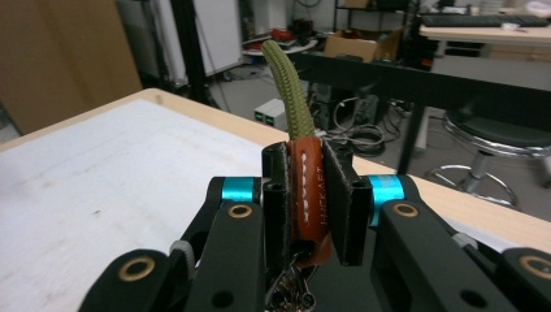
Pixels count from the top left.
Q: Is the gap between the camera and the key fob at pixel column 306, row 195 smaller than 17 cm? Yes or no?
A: yes
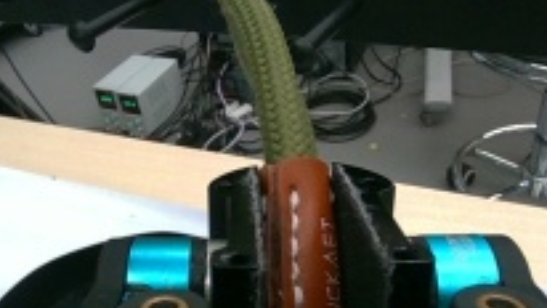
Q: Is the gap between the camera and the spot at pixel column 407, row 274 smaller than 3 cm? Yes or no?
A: no
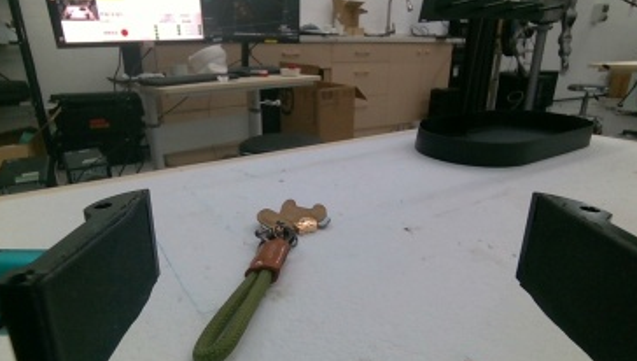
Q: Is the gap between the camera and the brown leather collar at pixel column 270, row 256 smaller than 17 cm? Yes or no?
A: no
